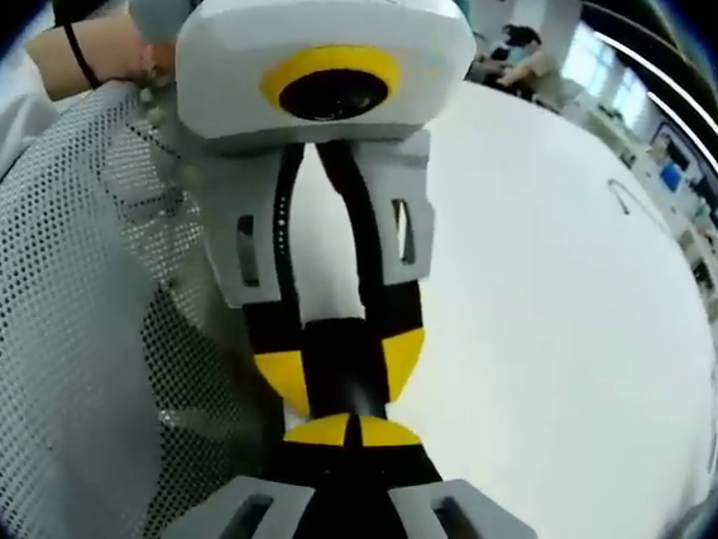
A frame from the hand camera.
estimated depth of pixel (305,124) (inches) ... 2.6
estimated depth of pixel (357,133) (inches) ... 3.1
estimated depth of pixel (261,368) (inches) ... 3.9
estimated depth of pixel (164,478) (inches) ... 3.3
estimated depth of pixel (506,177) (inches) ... 11.0
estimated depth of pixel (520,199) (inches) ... 10.2
